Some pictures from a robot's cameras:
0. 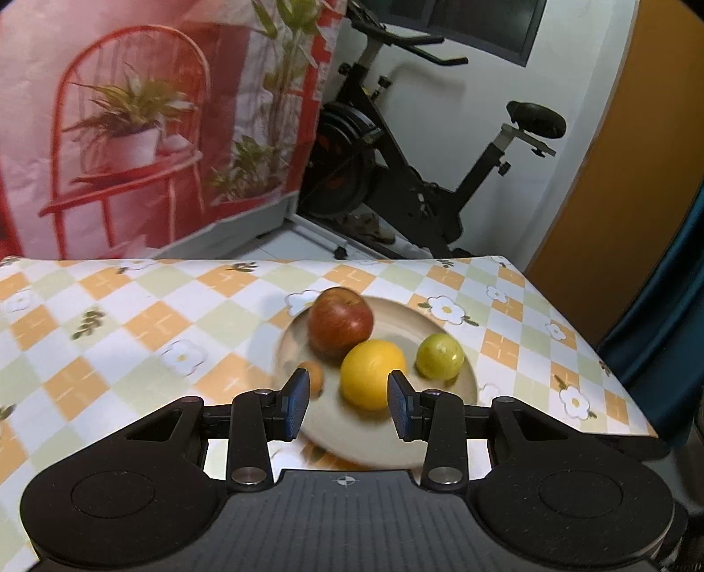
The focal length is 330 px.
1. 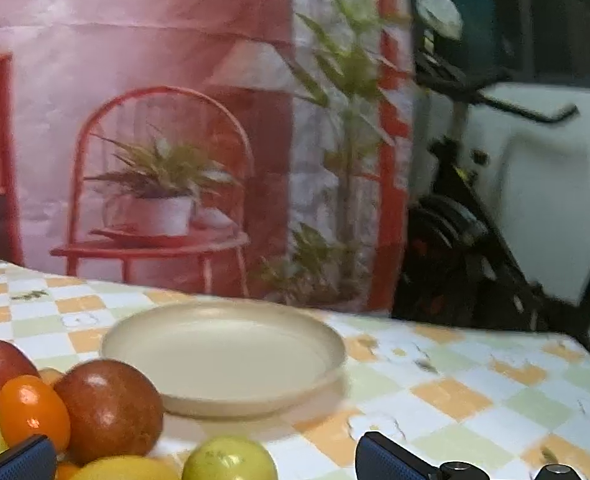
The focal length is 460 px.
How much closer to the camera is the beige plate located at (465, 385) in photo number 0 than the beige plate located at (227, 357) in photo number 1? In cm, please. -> 6.4 centimetres
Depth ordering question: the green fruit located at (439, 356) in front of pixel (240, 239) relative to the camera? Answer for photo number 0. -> yes
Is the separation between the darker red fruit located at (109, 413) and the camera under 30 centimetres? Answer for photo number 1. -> yes
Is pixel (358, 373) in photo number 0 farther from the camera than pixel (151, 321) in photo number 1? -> no
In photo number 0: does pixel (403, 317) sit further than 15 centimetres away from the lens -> yes
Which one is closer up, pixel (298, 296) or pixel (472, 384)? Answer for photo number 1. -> pixel (472, 384)
